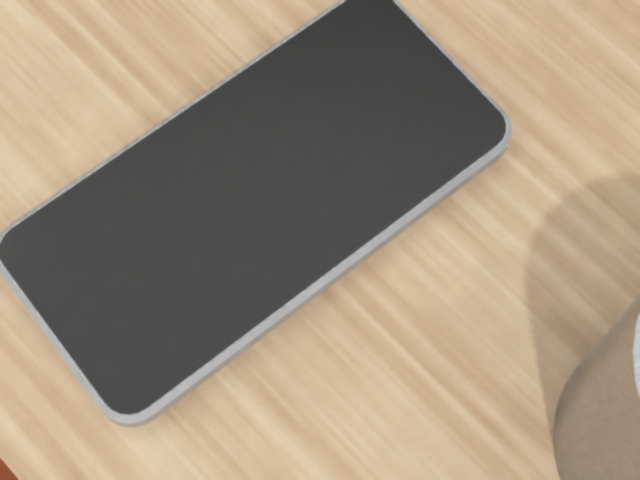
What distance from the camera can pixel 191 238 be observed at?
302 millimetres

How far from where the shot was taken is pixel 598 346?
0.26 m

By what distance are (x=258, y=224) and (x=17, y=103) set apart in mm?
86

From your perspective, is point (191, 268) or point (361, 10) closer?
point (191, 268)

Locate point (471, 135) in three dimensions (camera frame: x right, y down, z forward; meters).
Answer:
(0.044, -0.030, 0.314)

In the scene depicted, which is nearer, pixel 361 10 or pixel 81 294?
pixel 81 294

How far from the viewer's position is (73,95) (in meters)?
0.33

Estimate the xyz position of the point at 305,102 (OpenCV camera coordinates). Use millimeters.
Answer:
(-4, -40, 318)

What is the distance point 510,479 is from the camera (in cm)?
28.6

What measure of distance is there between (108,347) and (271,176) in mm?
66

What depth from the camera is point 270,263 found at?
299 millimetres

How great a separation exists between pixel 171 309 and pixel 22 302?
4.1cm

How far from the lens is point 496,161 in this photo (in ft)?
1.05

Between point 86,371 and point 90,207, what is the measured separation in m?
0.05

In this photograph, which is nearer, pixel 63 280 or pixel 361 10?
pixel 63 280

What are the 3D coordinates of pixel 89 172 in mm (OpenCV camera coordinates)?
(-66, -19, 310)

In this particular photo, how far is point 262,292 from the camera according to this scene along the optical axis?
296mm

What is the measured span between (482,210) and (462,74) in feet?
0.14

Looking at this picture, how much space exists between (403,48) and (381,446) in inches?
4.65

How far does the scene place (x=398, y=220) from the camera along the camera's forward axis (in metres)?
0.30

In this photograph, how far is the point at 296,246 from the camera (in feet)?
0.99
